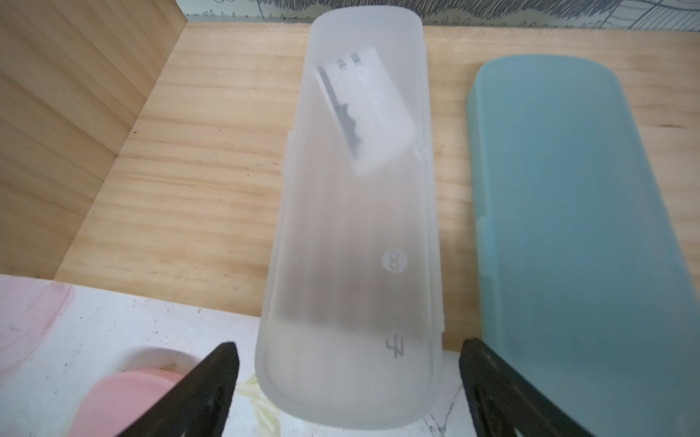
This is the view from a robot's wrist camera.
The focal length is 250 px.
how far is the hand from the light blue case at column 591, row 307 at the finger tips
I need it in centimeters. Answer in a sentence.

The light blue case at column 591, row 307 is located 9.7 cm from the end effector's fingertips.

